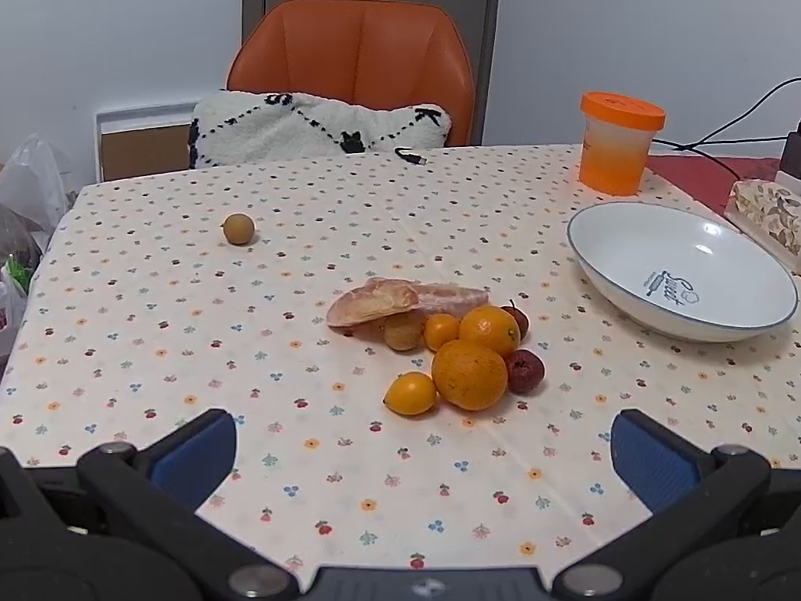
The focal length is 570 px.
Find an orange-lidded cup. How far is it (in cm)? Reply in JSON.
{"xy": [620, 142], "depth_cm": 61.2}
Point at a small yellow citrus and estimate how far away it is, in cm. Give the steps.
Pixel: (409, 394)
Endpoints: (395, 412), (430, 377)
Size in the image = √((430 − 395)² + (412 − 377)²) = 49 px
Actual size ≈ 2.8 cm
Depth = focal length × actual size / size in the image = 570 × 2.8 / 49 = 32.6 cm
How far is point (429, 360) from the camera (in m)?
0.362
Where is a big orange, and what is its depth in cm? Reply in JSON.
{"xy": [469, 373], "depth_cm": 31.0}
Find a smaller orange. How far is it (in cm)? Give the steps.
Pixel: (490, 331)
Endpoints: (463, 317), (519, 340)
Size in the image = √((519 − 463)² + (340 − 317)²) = 61 px
Actual size ≈ 3.7 cm
Depth = focal length × actual size / size in the image = 570 × 3.7 / 61 = 34.6 cm
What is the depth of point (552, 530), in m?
0.255
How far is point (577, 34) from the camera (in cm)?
152.2
